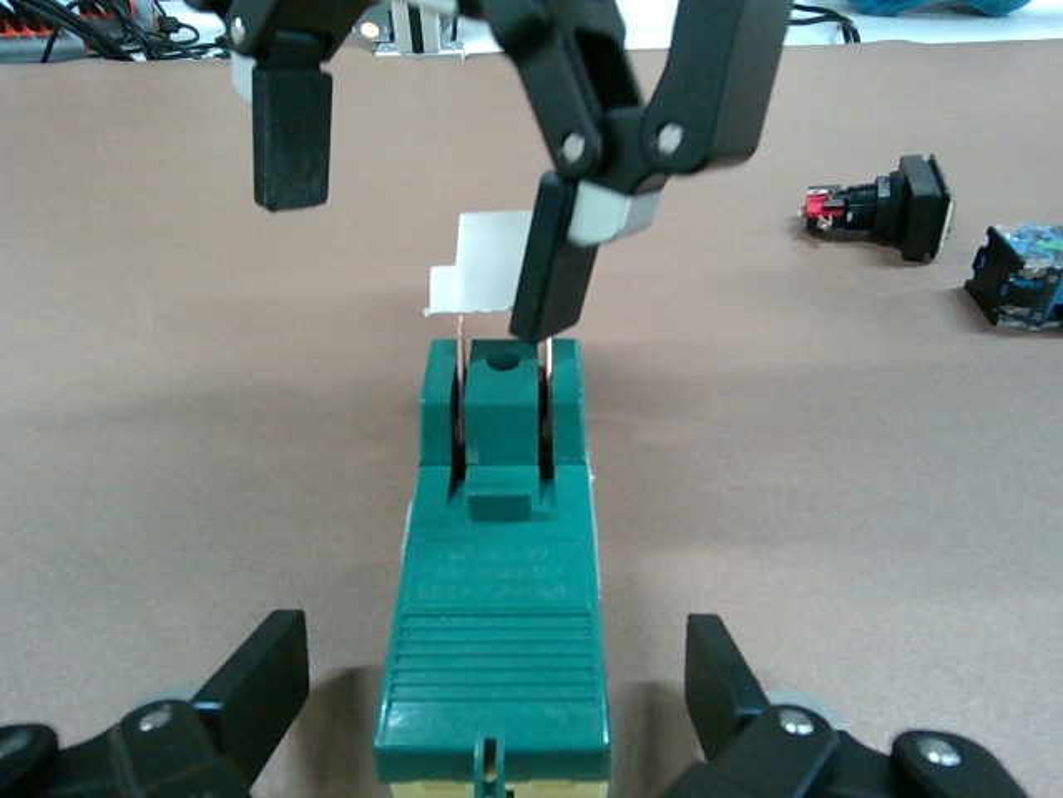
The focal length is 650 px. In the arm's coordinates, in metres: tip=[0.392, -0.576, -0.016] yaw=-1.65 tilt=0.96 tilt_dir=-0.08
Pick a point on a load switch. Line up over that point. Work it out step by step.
Load switch: at (499, 566)
Going straight down, the gripper lands at: (496, 649)
Error right in the picture: about 0.002 m
Error up in the picture: about 0.001 m
Picture right, in the arm's axes = (cos(yaw), sin(yaw)) = (cos(-1.65), sin(-1.65)) = (-0.079, -0.997)
Picture up, in the arm's axes = (-sin(yaw), cos(yaw)) = (0.997, -0.079)
Move = error right * picture right + error up * picture up = 0.002 * (-0.079, -0.997) + 0.001 * (0.997, -0.079) = (0.001, -0.002) m
Target = tip + move = (0.392, -0.576) + (0.001, -0.002) = (0.393, -0.578) m
Length of the move = sqrt(0.001^2 + (-0.002)^2) = 0.002 m
Lined up before the move (within 0.02 m)? 0.002 < 0.02, so yes
